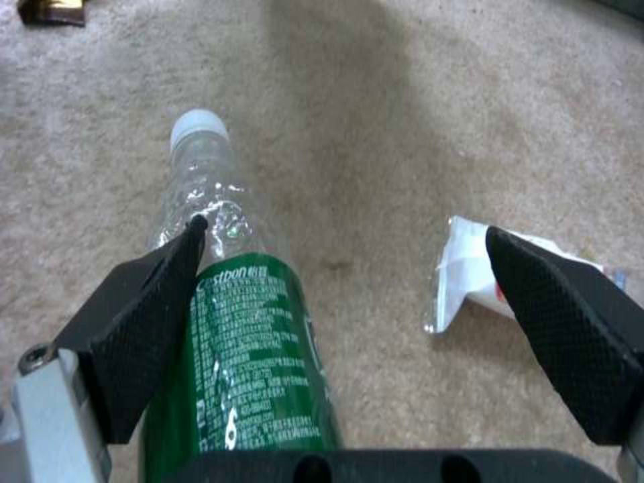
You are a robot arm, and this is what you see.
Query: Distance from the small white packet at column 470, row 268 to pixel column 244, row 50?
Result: 8.7 inches
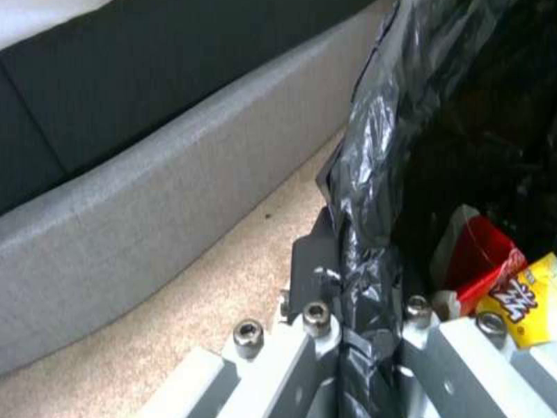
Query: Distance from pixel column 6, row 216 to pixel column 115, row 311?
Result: 7.5 inches
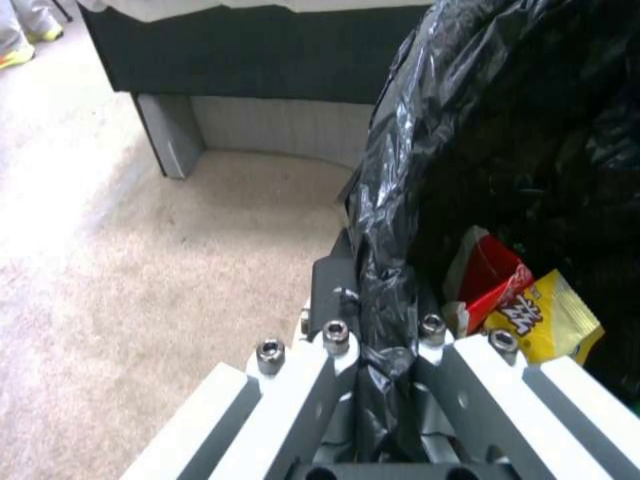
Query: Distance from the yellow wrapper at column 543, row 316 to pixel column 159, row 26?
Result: 27.1 inches
